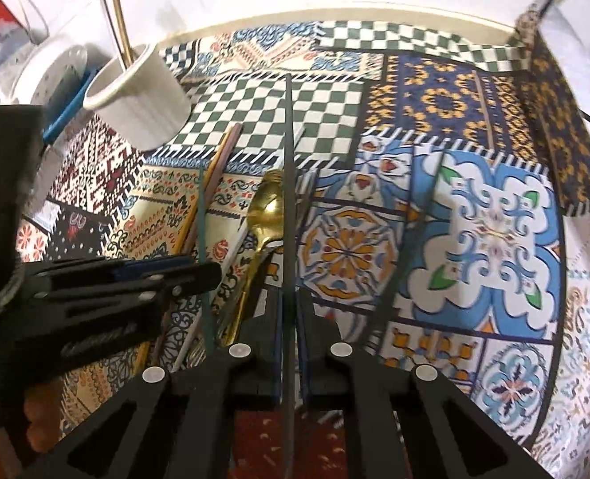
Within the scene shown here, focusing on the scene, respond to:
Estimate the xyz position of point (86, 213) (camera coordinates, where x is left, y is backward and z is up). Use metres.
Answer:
(0.244, -0.252, 0.029)

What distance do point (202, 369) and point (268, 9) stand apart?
36.9 centimetres

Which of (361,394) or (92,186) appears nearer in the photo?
(361,394)

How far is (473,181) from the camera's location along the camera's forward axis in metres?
0.165

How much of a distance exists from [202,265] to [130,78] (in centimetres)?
17.2

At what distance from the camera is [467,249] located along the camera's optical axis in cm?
15.2

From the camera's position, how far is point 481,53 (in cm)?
19.6

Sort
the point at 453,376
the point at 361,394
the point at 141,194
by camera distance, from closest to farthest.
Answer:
the point at 361,394 < the point at 453,376 < the point at 141,194

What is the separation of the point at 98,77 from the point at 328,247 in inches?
11.40

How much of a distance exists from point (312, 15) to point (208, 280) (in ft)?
1.005

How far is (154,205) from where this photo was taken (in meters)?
0.225

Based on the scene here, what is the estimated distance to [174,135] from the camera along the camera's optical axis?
251mm

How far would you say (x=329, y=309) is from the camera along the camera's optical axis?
162mm

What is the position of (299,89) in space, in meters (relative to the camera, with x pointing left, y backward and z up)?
(-0.006, -0.234, 0.143)

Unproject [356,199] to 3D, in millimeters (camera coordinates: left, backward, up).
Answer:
(-42, -181, 27)

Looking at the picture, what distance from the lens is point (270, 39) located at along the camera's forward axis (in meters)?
0.261

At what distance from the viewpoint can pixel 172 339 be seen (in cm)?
17.7

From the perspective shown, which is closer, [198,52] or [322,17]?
[322,17]

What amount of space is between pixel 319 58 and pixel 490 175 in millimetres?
208

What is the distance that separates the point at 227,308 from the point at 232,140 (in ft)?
0.465

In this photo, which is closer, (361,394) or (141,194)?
(361,394)

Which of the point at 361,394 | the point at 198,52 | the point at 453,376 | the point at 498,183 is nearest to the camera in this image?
the point at 361,394

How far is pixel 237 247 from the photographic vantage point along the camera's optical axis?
19.0cm
